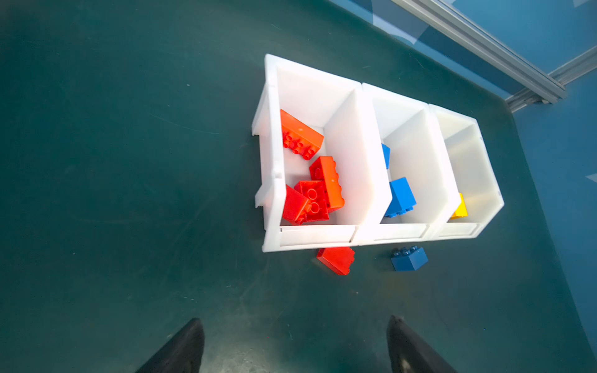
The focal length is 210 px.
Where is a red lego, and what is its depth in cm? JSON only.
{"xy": [336, 258], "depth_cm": 24.9}
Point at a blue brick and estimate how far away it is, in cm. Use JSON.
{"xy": [409, 259], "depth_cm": 27.3}
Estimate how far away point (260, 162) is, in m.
0.261
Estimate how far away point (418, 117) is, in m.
0.304
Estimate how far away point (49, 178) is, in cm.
18.1
